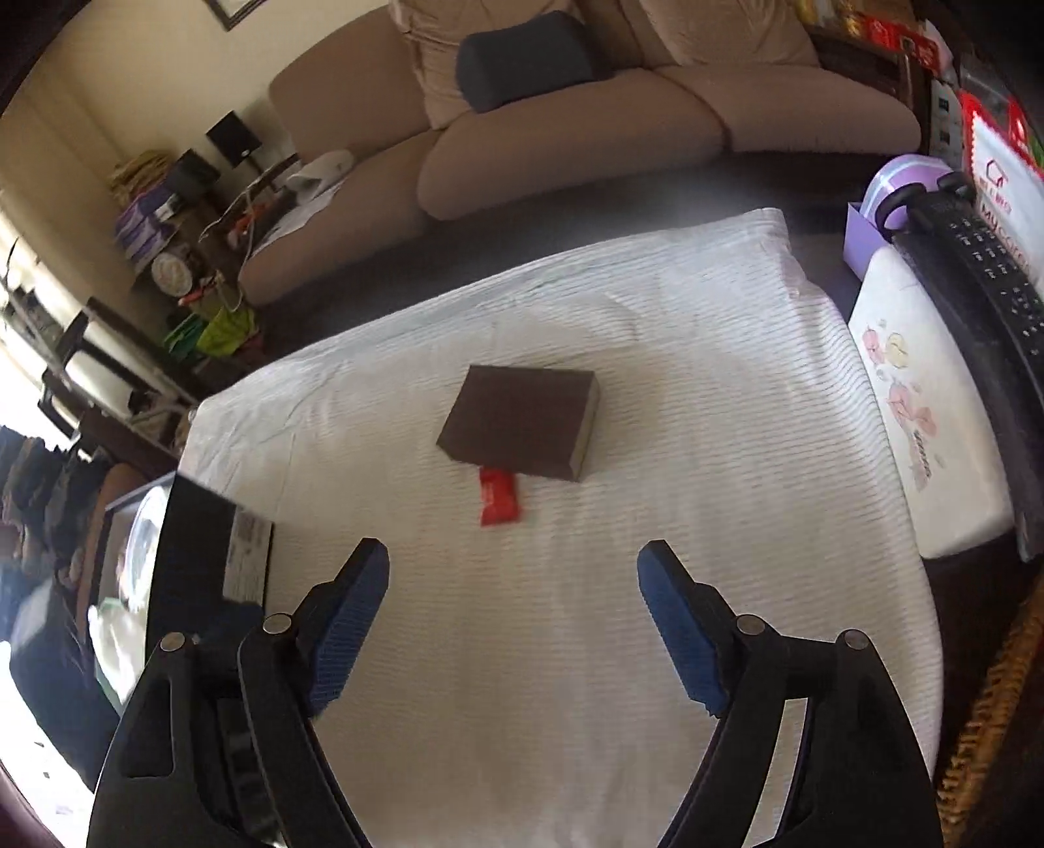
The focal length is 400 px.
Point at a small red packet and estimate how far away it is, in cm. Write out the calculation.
Location: (498, 496)
Edge pixels: (499, 470), (500, 523)
Size in pixels = √((500 - 499)² + (523 - 470)²) = 53 px
True size ≈ 3.6 cm
Distance = focal length × true size / size in pixels = 400 × 3.6 / 53 = 27.2 cm
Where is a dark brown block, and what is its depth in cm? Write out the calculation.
Location: (523, 419)
Edge pixels: (509, 471), (527, 366)
Size in pixels = √((527 - 509)² + (471 - 366)²) = 107 px
True size ≈ 7.3 cm
Distance = focal length × true size / size in pixels = 400 × 7.3 / 107 = 27.3 cm
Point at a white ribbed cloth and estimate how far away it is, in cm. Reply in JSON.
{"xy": [587, 588], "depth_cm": 21.2}
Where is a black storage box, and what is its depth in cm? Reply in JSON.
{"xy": [189, 560], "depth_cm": 22.5}
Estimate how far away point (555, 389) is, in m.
0.257
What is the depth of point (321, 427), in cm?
36.1
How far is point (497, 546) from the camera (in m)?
0.244
